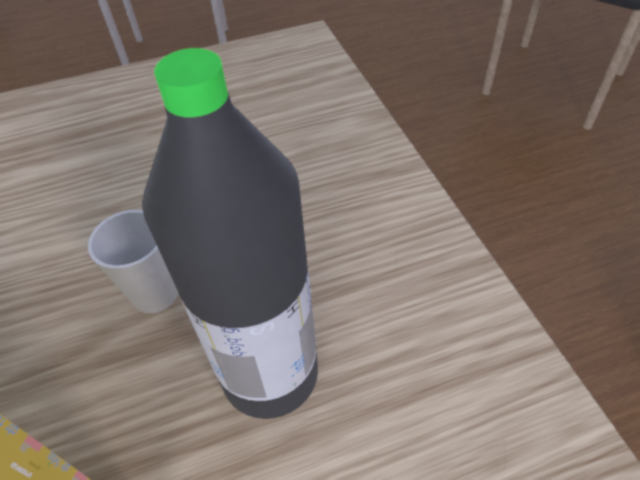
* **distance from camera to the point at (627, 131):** 184.2 cm
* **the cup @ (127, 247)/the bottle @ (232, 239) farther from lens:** the cup
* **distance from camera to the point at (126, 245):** 50.7 cm
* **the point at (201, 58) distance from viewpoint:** 23.9 cm
